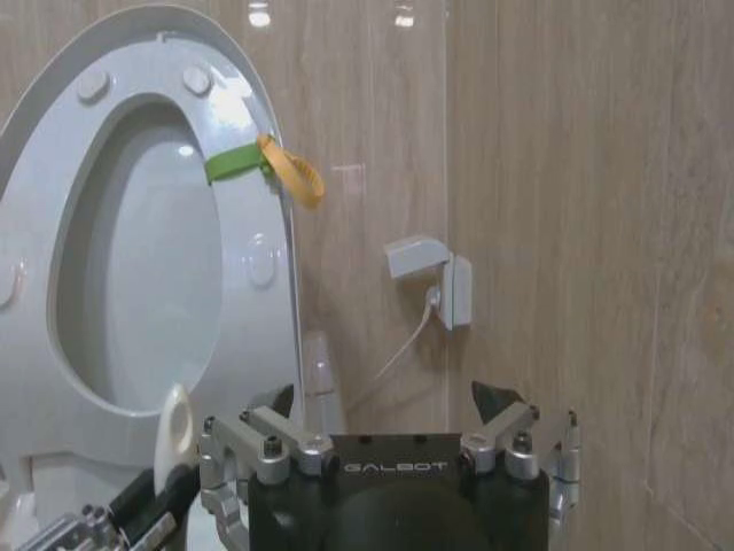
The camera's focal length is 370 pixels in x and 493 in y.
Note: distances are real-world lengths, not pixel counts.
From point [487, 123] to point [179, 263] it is 53.5 cm.
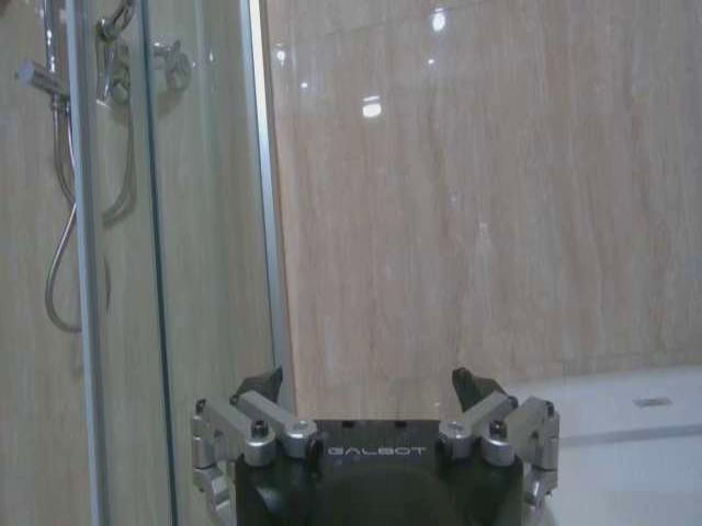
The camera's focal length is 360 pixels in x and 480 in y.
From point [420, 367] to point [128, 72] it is 64.6 cm.
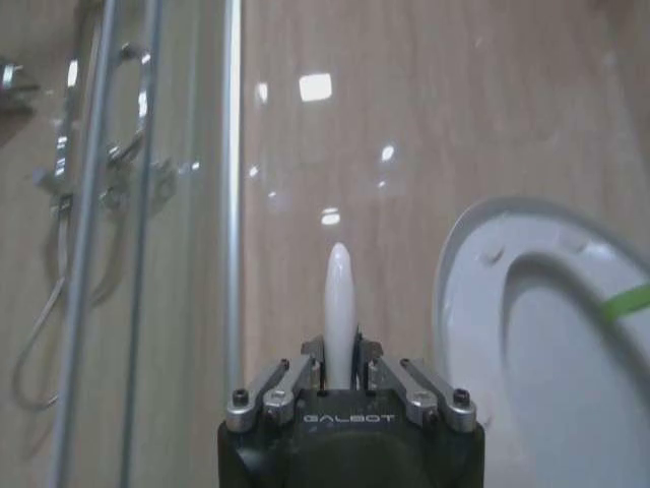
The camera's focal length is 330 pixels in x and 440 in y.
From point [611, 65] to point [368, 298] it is 91.0 cm.
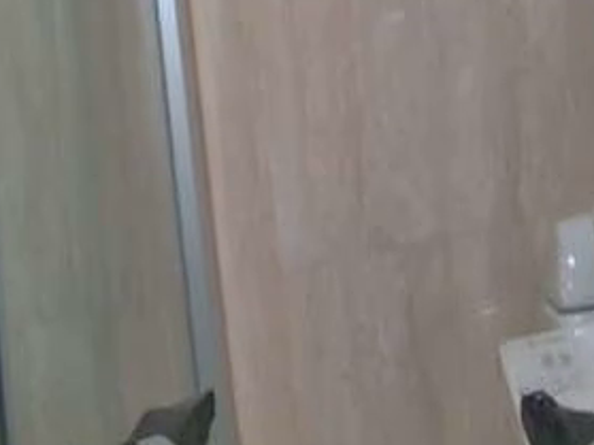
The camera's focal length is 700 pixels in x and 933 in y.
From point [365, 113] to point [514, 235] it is 20.9 cm.
